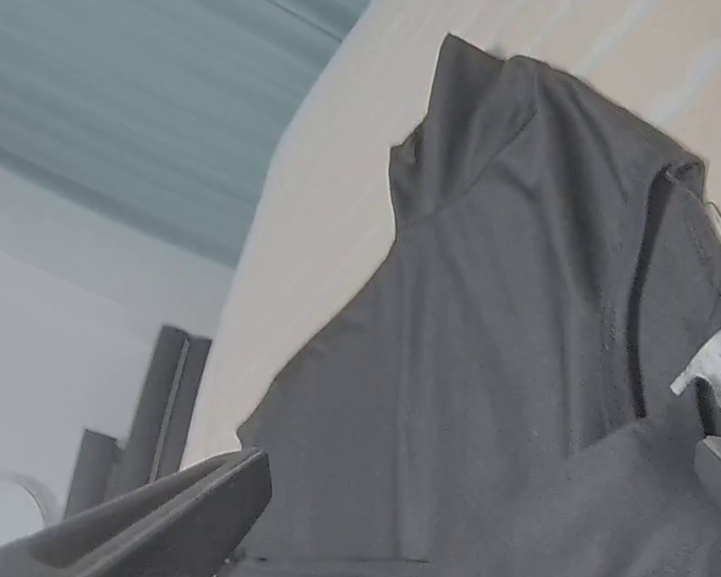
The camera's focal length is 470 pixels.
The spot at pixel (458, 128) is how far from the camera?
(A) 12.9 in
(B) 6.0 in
A

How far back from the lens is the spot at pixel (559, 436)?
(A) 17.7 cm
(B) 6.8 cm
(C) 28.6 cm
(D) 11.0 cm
A

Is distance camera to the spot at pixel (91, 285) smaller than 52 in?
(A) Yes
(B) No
B

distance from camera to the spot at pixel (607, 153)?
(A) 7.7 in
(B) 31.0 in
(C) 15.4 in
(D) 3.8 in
A

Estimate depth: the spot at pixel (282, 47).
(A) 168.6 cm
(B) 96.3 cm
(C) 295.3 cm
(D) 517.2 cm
A

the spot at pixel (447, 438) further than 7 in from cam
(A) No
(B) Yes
B

